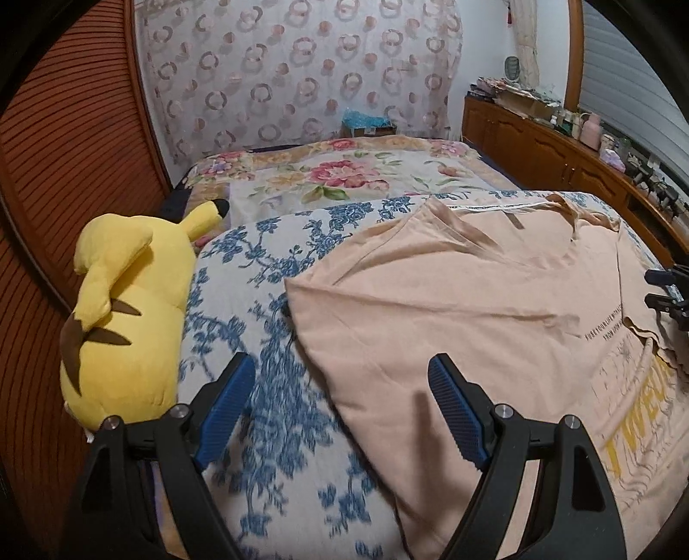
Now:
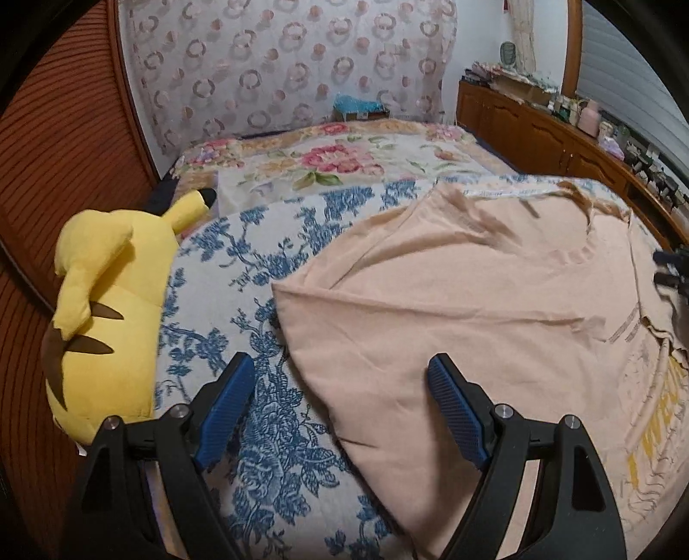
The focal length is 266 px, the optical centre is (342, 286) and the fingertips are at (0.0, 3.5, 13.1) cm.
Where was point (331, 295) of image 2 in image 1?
[333, 290]
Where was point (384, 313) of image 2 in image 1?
[376, 305]
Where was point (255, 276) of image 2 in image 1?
[269, 275]
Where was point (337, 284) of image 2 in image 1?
[338, 281]
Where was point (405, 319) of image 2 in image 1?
[393, 311]
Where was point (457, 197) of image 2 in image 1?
[444, 211]
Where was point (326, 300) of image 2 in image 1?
[329, 293]
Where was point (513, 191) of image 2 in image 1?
[500, 205]
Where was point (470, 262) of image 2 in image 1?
[452, 266]
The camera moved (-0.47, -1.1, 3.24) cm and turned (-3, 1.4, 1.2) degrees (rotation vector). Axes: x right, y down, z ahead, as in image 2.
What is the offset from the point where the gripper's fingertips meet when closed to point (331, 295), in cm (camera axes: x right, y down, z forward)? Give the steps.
Match in image 1: (333, 290)
Lens distortion: small
Corrected for the turn = (333, 290) rotated by (3, -1.4, -1.2) degrees = (326, 276)
Disparity in y = 276 − 295 = -19 px
Pixels from centre = 276 − 286 = -10 px
Depth = (focal length × move down − pixels from centre × move ahead) ÷ disparity = (266 × (-1.1) − (-10) × 3.24) ÷ (-19) = (-292.6 − (-32.4)) ÷ (-19) = -260.2 ÷ (-19) = 13.7 cm
Right of the camera = (x − centre x) × depth ÷ focal length = (331 − 342) × 13.7 ÷ 266 = -0.6 cm
Down from the camera = (y − centre y) × depth ÷ focal length = (295 − 286) × 13.7 ÷ 266 = 0.5 cm
Offset = (right, down, depth) − fingertips = (-0.6, 0.5, 13.7) − (0.0, 3.5, 13.1) = (-0.6, -3.0, 0.6) cm
Would the fingertips close on that exact spot? no
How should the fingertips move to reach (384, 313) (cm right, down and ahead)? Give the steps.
Match in image 1: (376, 305)
Lens distortion: small
Corrected for the turn = (376, 305) rotated by (3, -1.4, -1.2) degrees = (370, 290)
Disparity in y = 290 − 313 = -23 px
Pixels from centre = 290 − 286 = 4 px
Depth = (focal length × move down − pixels from centre × move ahead) ÷ disparity = (266 × (-1.1) − 4 × 3.24) ÷ (-23) = (-292.6 − 12.96) ÷ (-23) = -305.56 ÷ (-23) = 13.3 cm
Right of the camera = (x − centre x) × depth ÷ focal length = (384 − 342) × 13.3 ÷ 266 = 2.1 cm
Down from the camera = (y − centre y) × depth ÷ focal length = (313 − 286) × 13.3 ÷ 266 = 1.4 cm
Offset = (right, down, depth) − fingertips = (2.1, 1.4, 13.3) − (0.0, 3.5, 13.1) = (2.1, -2.1, 0.2) cm
Would the fingertips close on that exact spot? no
